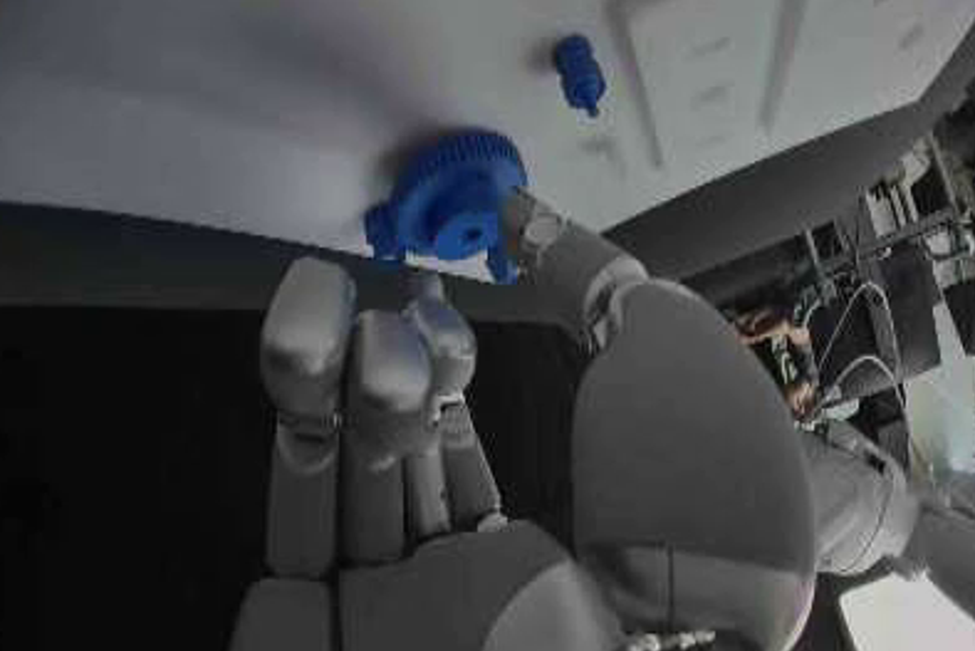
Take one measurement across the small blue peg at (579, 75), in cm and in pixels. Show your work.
Actual size: about 2.4 cm
Edge pixels: (566, 35), (594, 117)
Size in pixels = sqrt((594 - 566)^2 + (117 - 35)^2) = 87 px
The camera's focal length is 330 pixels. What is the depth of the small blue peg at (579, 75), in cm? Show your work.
Depth = focal length * actual size / size in pixels = 330 * 2.4 / 87 = 9.1 cm
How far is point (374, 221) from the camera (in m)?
0.14
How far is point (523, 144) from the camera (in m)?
0.14
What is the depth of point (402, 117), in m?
0.10
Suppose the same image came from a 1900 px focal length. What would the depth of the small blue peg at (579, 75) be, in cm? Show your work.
Depth = focal length * actual size / size in pixels = 1900 * 2.4 / 87 = 52.4 cm
